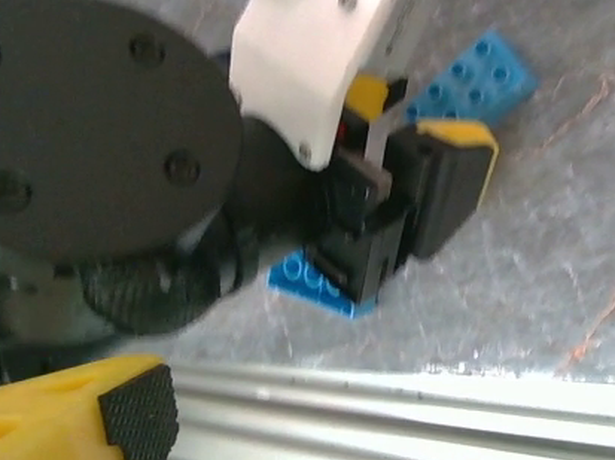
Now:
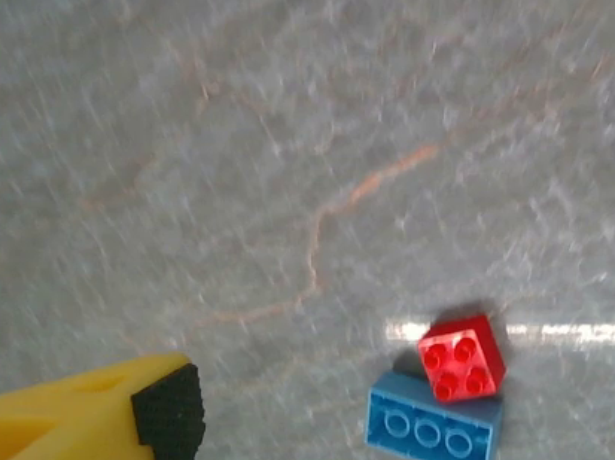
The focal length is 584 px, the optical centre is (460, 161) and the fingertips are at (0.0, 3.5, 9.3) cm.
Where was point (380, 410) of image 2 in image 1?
[282, 258]
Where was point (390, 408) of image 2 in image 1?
[288, 253]
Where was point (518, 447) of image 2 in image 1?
[395, 303]
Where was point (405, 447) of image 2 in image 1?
[296, 287]
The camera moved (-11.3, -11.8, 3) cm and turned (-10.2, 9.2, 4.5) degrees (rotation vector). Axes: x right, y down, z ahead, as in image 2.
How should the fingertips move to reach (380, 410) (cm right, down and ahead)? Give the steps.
Match in image 1: (282, 258)
Lens distortion: small
With the camera's turn undone = (282, 258) rotated by (10.2, -9.2, -4.5) degrees = (182, 174)
Parallax in y = 174 - 410 = -236 px
Pixels from centre = 174 - 161 = 13 px
Depth = (focal length * move down - pixels from centre * move ahead) / parallax = (584 * (-11.8) - 13 * 3) / (-236) = (-6891.2 - 39) / (-236) = -6930.2 / (-236) = 29.4 cm
Right of the camera = (x - centre x) * depth / focal length = (380 - 460) * 29.4 / 584 = -4.0 cm
Down from the camera = (y - centre y) * depth / focal length = (410 - 161) * 29.4 / 584 = 12.5 cm
Offset = (right, down, depth) - fingertips = (-4.0, 12.5, 29.4) - (0.0, 3.5, 9.3) = (-4.0, 9.0, 20.1) cm
Between the fingers? no
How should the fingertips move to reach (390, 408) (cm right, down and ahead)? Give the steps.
Match in image 1: (288, 253)
Lens distortion: small
With the camera's turn undone = (288, 253) rotated by (10.2, -9.2, -4.5) degrees = (188, 168)
Parallax in y = 168 - 408 = -240 px
Pixels from centre = 168 - 161 = 7 px
Depth = (focal length * move down - pixels from centre * move ahead) / parallax = (584 * (-11.8) - 7 * 3) / (-240) = (-6891.2 - 21) / (-240) = -6912.2 / (-240) = 28.8 cm
Right of the camera = (x - centre x) * depth / focal length = (390 - 460) * 28.8 / 584 = -3.5 cm
Down from the camera = (y - centre y) * depth / focal length = (408 - 161) * 28.8 / 584 = 12.2 cm
Offset = (right, down, depth) - fingertips = (-3.5, 12.2, 28.8) - (0.0, 3.5, 9.3) = (-3.5, 8.7, 19.5) cm
Between the fingers? no
